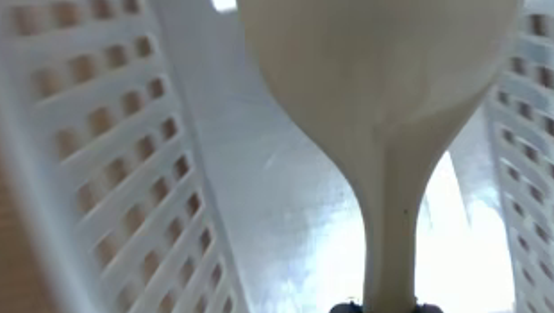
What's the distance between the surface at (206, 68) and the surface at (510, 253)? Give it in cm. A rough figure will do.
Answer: roughly 13 cm
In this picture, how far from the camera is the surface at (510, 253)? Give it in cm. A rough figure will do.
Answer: Maybe 21 cm.
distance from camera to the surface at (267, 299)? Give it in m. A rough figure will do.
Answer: Somewhere near 0.23 m.
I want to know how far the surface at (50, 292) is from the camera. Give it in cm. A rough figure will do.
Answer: Roughly 23 cm.
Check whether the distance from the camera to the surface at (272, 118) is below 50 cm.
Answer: Yep
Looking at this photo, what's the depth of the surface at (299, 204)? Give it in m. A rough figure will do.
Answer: Its depth is about 0.21 m.
